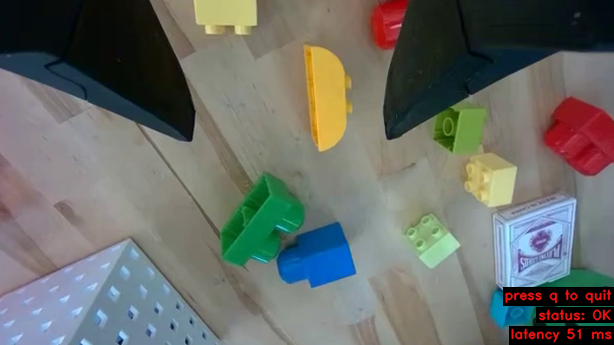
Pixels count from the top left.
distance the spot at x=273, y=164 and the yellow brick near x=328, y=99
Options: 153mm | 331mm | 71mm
71mm
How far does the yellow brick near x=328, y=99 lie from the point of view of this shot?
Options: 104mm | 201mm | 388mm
201mm
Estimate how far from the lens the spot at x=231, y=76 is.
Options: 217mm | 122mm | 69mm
217mm
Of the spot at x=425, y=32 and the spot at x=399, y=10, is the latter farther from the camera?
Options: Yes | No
Yes
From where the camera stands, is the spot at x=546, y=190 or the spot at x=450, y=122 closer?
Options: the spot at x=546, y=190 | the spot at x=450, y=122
the spot at x=450, y=122
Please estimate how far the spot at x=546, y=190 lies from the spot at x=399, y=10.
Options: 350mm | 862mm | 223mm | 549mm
223mm
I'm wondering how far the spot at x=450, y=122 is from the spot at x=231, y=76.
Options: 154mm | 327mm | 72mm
154mm
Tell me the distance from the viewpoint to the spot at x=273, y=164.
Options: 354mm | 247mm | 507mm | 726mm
247mm
